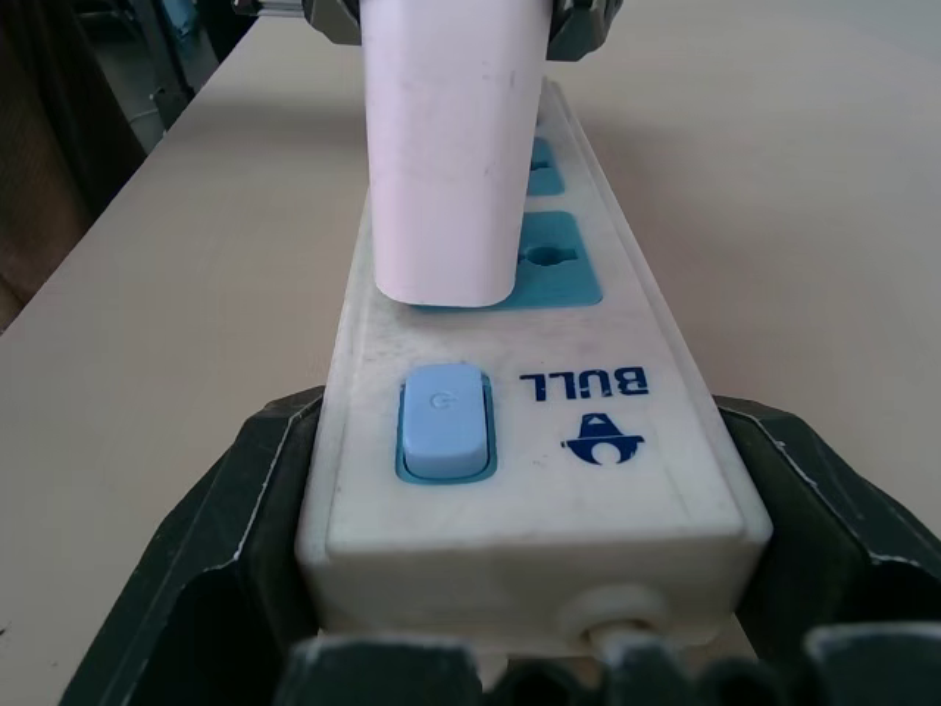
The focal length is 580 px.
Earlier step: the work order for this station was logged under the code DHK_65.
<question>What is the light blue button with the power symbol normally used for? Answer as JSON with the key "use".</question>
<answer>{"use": "turning the power on or off"}</answer>
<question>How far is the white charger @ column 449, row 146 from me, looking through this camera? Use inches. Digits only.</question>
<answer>3.0</answer>
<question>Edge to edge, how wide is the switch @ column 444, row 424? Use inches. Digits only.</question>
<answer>0.4</answer>
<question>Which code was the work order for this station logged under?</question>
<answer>The work order was logged under the code DHK_65.</answer>
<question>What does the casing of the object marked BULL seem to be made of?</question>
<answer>It seems to be made of hard white plastic.</answer>
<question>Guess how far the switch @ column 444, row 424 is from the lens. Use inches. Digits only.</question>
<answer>2.8</answer>
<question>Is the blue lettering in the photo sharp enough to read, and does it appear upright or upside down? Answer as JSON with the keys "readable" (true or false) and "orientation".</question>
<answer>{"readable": true, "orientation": "upside down"}</answer>
